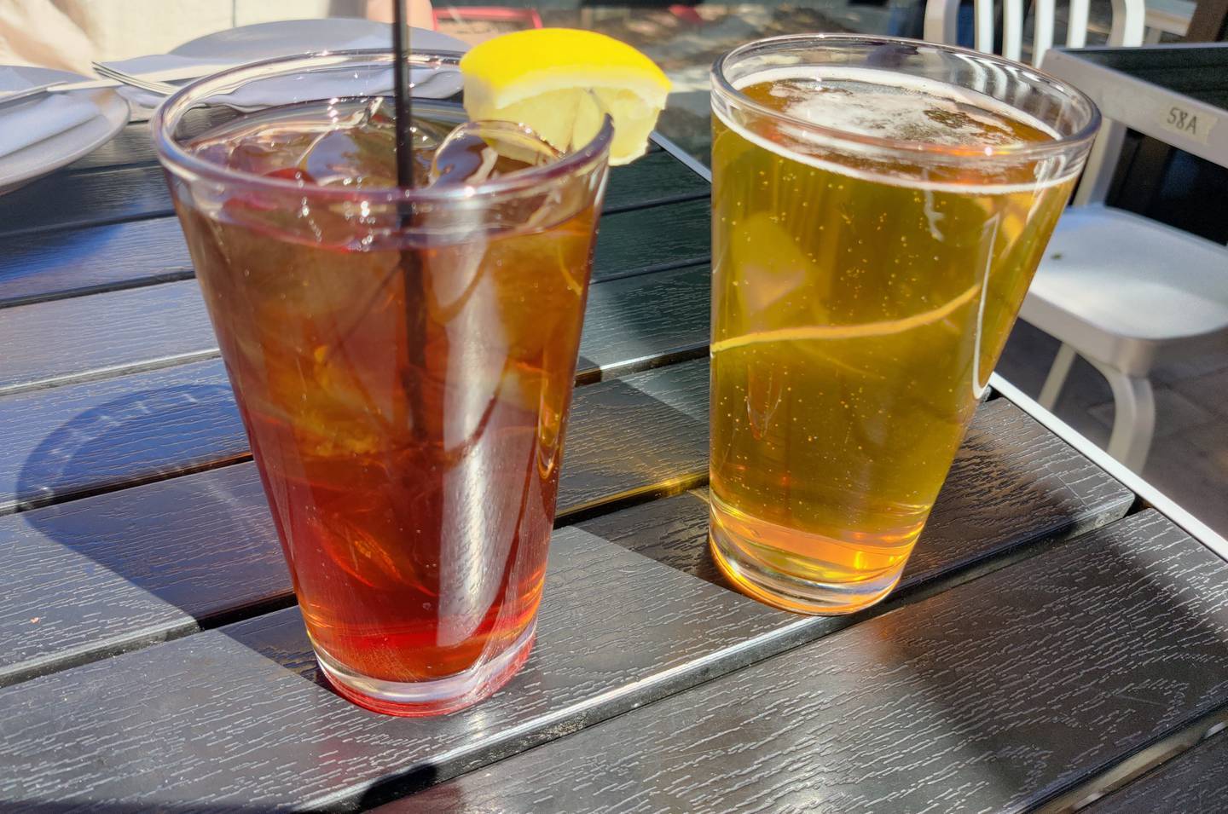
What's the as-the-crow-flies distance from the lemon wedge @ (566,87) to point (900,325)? 10.1 cm
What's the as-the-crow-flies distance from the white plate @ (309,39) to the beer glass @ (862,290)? 40.4 cm
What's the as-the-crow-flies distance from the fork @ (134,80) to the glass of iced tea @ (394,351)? 34.6 cm
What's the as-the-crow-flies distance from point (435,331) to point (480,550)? 6.4 cm
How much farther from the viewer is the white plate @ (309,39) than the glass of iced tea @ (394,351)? 36.3 cm
